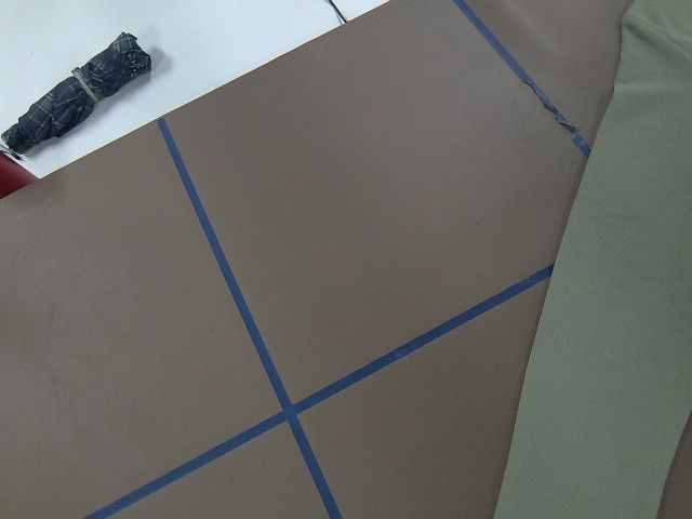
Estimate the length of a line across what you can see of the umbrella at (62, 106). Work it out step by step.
Actual size ≈ 24.3 cm
Opposite edges: (9, 147), (140, 48)
Size in the image = √((140 − 9)² + (147 − 48)²) = 164 px
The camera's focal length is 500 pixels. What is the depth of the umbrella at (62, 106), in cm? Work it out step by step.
Distance = focal length × actual size / size in the image = 500 × 24.3 / 164 = 74.1 cm
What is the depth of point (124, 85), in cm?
77.8
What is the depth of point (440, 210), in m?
0.536
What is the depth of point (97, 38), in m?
0.824
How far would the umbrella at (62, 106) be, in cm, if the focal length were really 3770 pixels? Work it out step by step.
Distance = focal length × actual size / size in the image = 3770 × 24.3 / 164 = 558.6 cm
